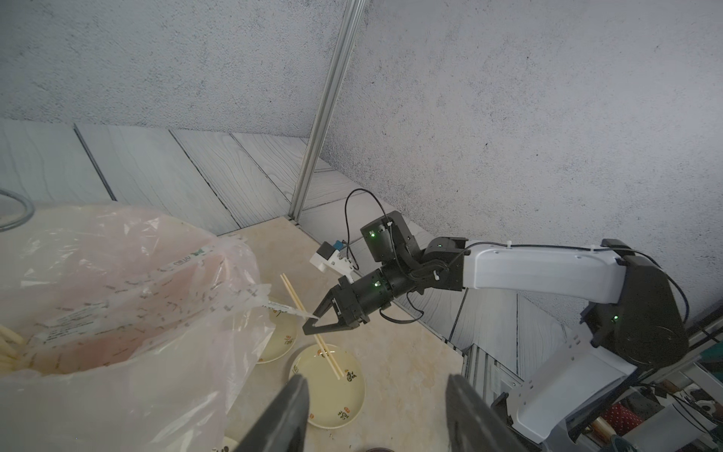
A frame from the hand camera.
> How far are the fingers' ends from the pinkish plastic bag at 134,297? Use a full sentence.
Right now, the pinkish plastic bag is 0.310 m from the gripper tips.
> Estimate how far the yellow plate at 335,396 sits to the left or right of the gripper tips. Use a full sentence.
Laterally, the yellow plate at 335,396 lies away from the gripper tips by 0.066 m to the left.
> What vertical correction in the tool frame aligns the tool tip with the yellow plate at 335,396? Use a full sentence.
The vertical component of the yellow plate at 335,396's offset from the gripper axis, in the wrist image, is 0.369 m down.
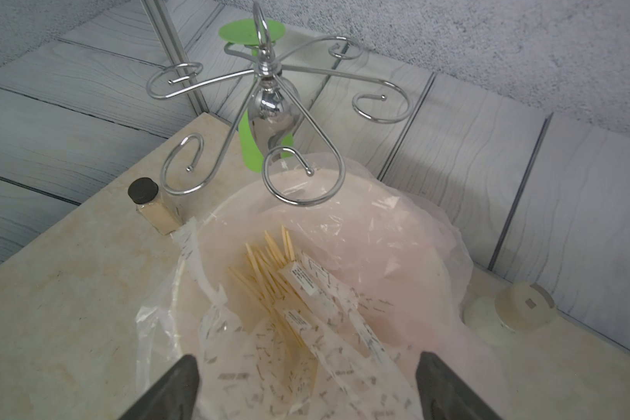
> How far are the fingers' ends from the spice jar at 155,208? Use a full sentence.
Right now, the spice jar at 155,208 is 0.416 m from the gripper tips.
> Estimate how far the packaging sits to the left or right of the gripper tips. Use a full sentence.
Laterally, the packaging lies away from the gripper tips by 0.060 m to the right.
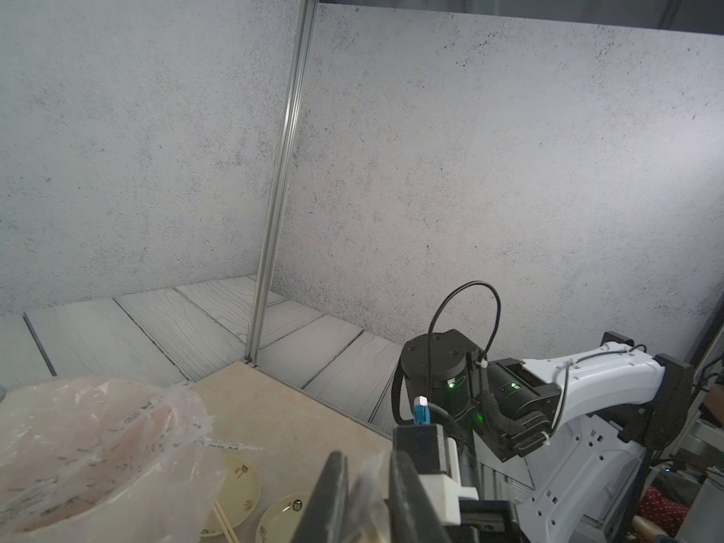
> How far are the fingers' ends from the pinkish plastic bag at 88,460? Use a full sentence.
Right now, the pinkish plastic bag is 0.401 m from the gripper tips.
